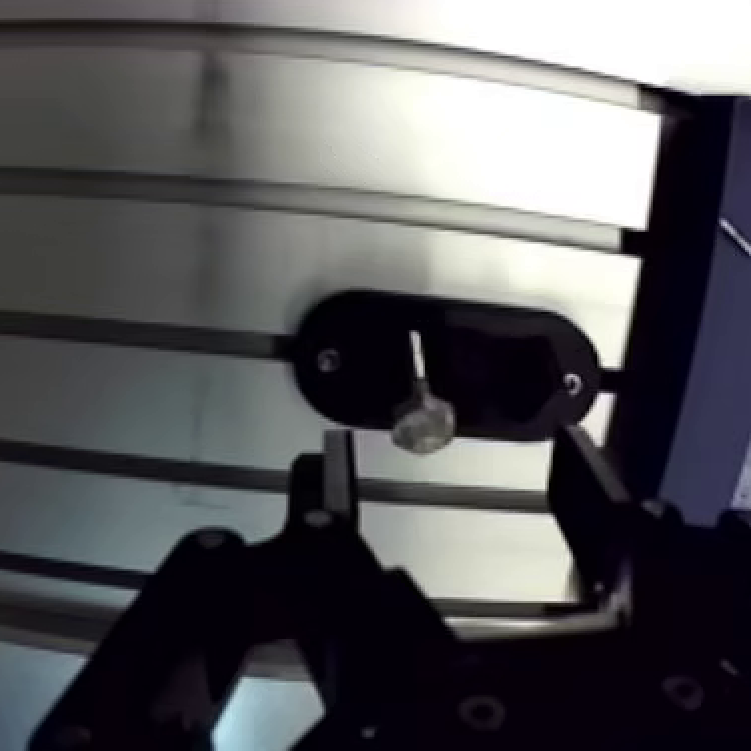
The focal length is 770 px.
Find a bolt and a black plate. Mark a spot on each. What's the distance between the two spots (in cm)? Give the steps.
Bolt: at (422, 400), depth: about 20.7 cm
Black plate: at (518, 380), depth: about 24.5 cm
Gap across the image: about 3.7 cm
Depth gap = 24.5 - 20.7 = 3.8 cm
Total distance = sqrt(gap across the image^2 + depth gap^2) = sqrt(3.7^2 + 3.8^2) = 5.3 cm
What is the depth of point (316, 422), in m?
0.262
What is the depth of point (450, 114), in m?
0.229
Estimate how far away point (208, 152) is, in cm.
23.2
